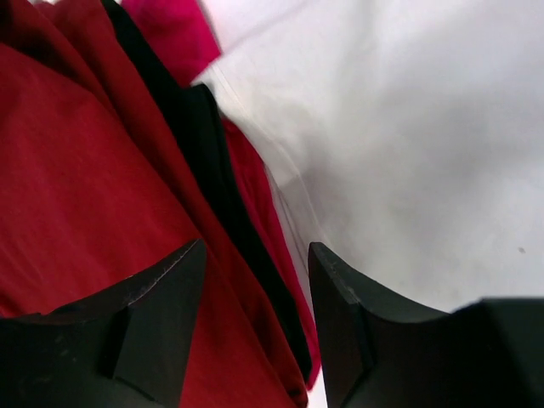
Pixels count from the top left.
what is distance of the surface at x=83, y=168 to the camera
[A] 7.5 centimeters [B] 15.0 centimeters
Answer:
[B] 15.0 centimeters
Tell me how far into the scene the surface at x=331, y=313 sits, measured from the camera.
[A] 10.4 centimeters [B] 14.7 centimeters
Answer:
[A] 10.4 centimeters
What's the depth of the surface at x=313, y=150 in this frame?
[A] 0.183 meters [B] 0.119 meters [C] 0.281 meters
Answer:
[A] 0.183 meters
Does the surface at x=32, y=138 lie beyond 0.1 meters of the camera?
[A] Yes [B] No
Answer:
[A] Yes
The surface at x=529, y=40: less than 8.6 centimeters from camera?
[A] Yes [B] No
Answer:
[B] No
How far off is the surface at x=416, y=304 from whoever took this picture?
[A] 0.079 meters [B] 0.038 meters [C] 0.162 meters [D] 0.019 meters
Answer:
[A] 0.079 meters
